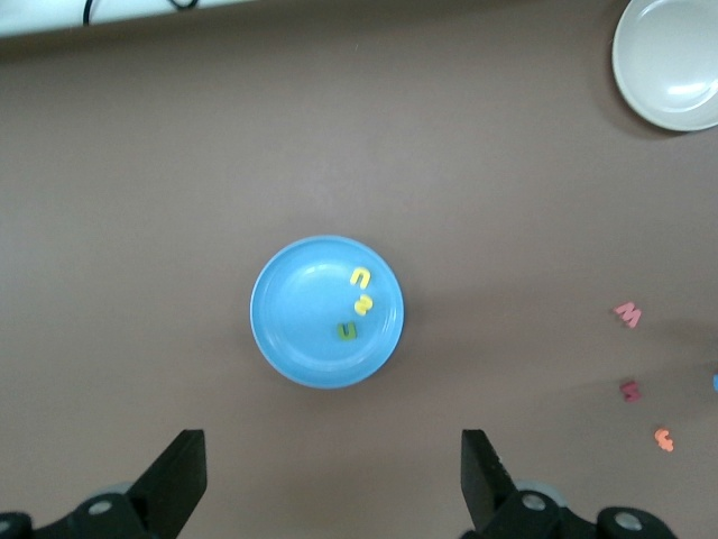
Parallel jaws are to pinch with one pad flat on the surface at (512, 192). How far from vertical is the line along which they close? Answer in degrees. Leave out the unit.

0

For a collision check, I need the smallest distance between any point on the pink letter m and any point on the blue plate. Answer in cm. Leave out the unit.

29.1

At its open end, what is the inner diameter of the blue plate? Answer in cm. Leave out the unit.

18.6

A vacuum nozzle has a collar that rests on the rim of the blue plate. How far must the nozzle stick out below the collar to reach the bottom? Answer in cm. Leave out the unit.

1.8

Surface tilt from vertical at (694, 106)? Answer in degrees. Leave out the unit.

81

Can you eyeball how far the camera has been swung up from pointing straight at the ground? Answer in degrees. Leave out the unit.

4

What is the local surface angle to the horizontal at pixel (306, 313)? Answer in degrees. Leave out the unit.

1

